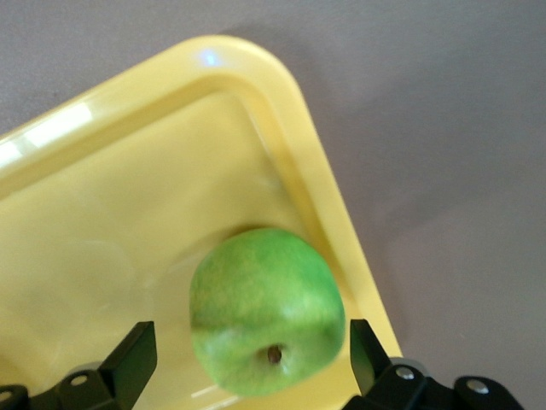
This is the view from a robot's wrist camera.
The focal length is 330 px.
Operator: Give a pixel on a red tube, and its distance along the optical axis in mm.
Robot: red tube not visible
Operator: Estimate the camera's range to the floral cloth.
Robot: no floral cloth visible
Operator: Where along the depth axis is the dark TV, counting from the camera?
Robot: no dark TV in view
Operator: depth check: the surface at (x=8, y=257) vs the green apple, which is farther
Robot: the surface at (x=8, y=257)
